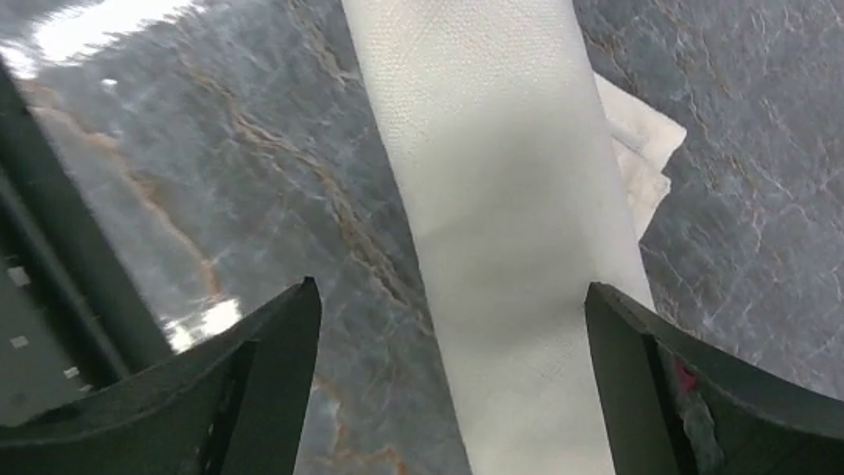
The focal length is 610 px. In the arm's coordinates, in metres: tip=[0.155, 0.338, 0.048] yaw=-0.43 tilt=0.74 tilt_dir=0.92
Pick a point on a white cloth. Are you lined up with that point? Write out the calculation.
White cloth: at (457, 2)
Spot straight below the gripper: (438, 279)
Gap right in the image ~ 0.004 m
Gap up in the image ~ 0.072 m
Image right, in the arm's axes = (cos(yaw), sin(yaw)) = (cos(-0.43), sin(-0.43)) = (0.909, -0.417)
Image up, in the arm's axes = (-sin(yaw), cos(yaw)) = (0.417, 0.909)
Move = gap right * image right + gap up * image up = 0.004 * (0.909, -0.417) + 0.072 * (0.417, 0.909) = (0.034, 0.064) m
New position = tip + move = (0.155, 0.338) + (0.034, 0.064) = (0.189, 0.402) m
Distance to move = sqrt(0.034**2 + 0.064**2) = 0.072 m
Lined up (within 0.02 m)? 0.072 >= 0.02, so no
